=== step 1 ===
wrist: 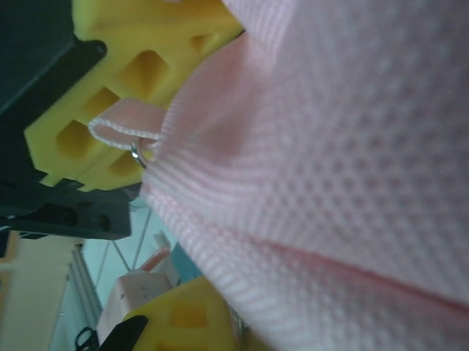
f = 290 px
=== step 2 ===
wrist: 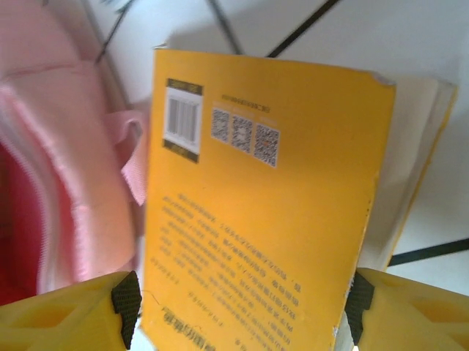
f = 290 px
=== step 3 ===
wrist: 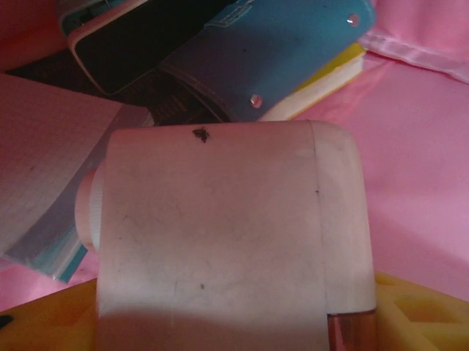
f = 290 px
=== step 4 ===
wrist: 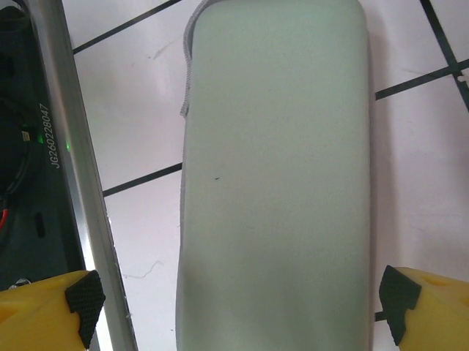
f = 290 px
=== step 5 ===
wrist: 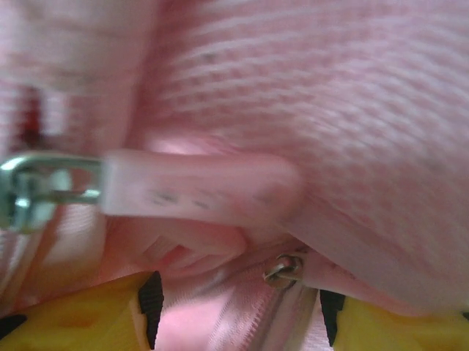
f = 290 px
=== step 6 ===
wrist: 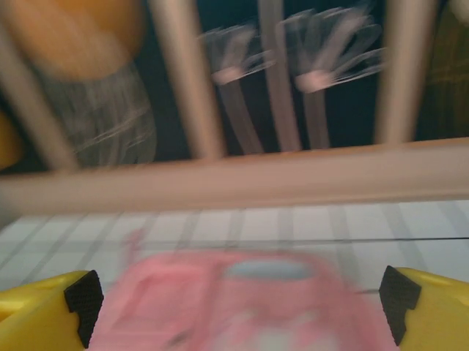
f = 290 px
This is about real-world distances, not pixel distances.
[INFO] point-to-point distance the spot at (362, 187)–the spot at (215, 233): 315 millimetres
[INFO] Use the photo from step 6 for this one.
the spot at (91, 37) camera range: 506 millimetres
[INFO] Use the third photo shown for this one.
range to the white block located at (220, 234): 64 millimetres
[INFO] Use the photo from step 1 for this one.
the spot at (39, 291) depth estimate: 568 millimetres
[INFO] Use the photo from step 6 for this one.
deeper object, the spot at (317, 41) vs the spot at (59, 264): the spot at (59, 264)
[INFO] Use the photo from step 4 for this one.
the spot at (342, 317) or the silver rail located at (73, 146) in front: the spot at (342, 317)
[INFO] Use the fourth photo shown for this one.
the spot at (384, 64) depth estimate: 141 millimetres
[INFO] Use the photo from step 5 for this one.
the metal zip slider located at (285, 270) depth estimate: 86 millimetres
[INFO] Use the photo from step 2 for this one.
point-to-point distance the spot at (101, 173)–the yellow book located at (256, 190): 140 millimetres
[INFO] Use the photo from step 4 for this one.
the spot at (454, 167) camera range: 130 millimetres
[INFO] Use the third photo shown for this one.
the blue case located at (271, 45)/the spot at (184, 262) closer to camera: the spot at (184, 262)
